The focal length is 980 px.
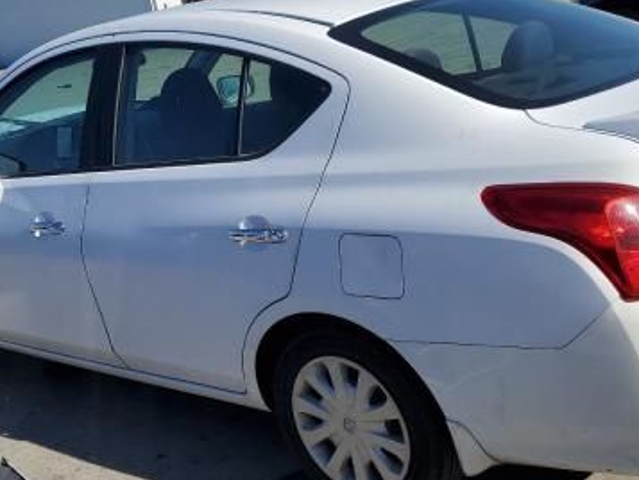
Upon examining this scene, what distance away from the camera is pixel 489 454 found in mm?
2754

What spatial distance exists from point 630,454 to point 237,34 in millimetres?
1824

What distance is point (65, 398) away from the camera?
4685 mm

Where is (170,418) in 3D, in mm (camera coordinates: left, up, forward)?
(644, -772, 4254)

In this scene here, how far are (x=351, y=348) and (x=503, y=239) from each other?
628 mm

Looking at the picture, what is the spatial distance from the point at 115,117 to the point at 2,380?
1.98 metres

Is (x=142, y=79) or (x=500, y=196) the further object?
(x=142, y=79)

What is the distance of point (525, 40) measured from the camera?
3.33 meters

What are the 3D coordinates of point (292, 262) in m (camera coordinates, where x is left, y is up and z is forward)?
(0.08, -0.07, 2.96)

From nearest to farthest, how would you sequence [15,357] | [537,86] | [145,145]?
[537,86]
[145,145]
[15,357]

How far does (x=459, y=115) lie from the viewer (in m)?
2.75

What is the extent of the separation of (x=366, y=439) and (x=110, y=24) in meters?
1.97

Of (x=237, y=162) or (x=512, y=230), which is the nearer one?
(x=512, y=230)

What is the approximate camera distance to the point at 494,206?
2560 millimetres

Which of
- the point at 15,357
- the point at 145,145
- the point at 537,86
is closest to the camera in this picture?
the point at 537,86

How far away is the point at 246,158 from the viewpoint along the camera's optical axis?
3.21m

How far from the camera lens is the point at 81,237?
371 centimetres

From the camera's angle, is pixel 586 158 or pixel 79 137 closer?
pixel 586 158

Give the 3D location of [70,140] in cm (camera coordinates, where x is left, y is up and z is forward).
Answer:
(98, 39, 390)

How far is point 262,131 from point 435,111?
0.65 m

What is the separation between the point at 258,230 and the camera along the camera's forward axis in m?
3.06

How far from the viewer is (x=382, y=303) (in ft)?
9.01

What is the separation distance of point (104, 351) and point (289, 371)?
39.4 inches
